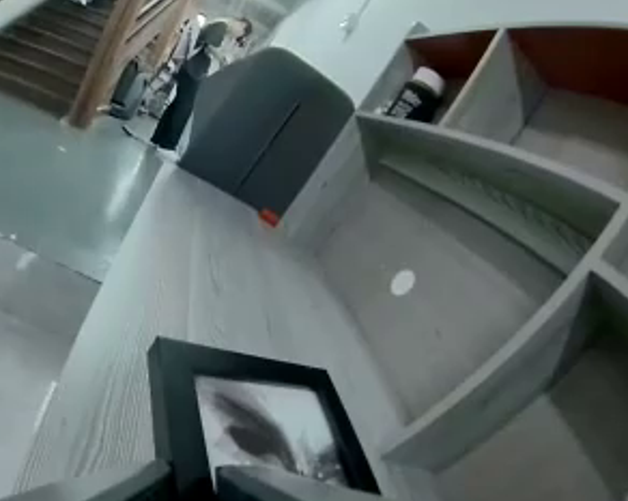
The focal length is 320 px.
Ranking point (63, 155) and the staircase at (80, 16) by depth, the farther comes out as the staircase at (80, 16).
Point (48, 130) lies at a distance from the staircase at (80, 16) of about 1.64 m.
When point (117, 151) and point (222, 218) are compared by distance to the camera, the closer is point (222, 218).
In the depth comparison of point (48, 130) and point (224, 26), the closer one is point (48, 130).
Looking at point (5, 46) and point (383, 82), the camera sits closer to point (383, 82).
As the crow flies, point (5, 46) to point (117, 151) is 1.63 m.
